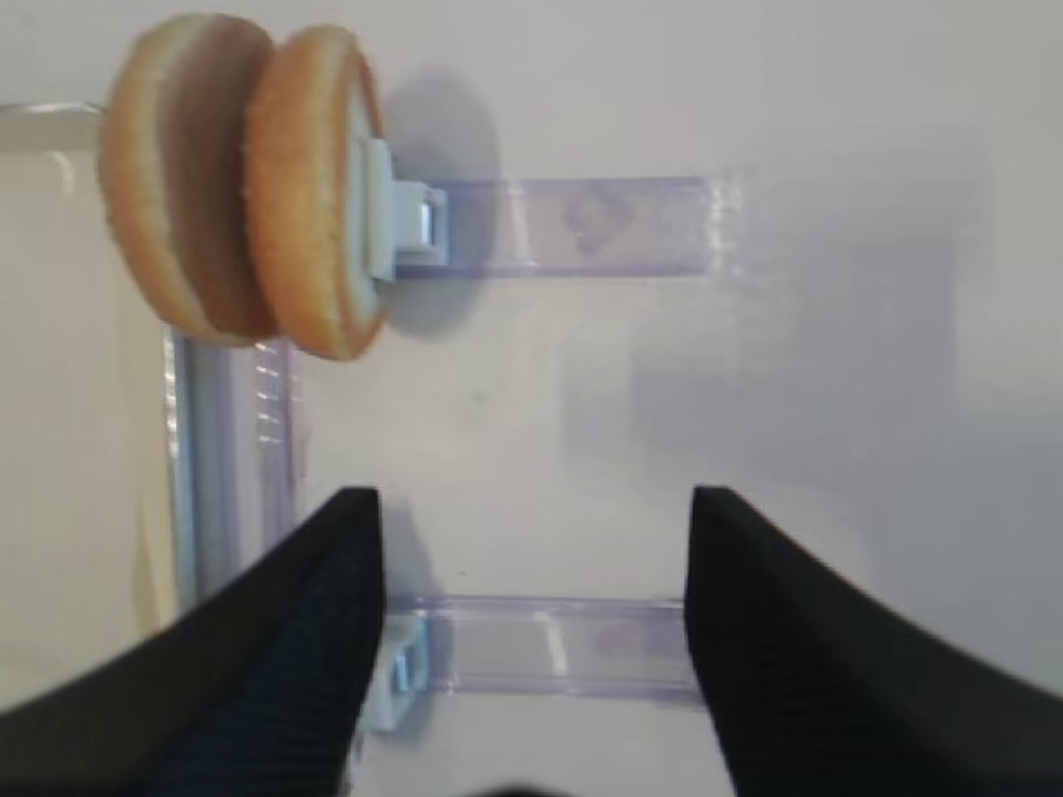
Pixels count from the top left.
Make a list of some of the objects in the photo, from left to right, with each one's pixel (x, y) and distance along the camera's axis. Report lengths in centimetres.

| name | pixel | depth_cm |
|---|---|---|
| beige tray | [87, 540] | 30.7 |
| toy bread bun | [171, 170] | 19.9 |
| toy bread bun | [313, 115] | 19.5 |
| white plastic clip | [401, 674] | 27.2 |
| white plastic clip | [407, 221] | 24.9 |

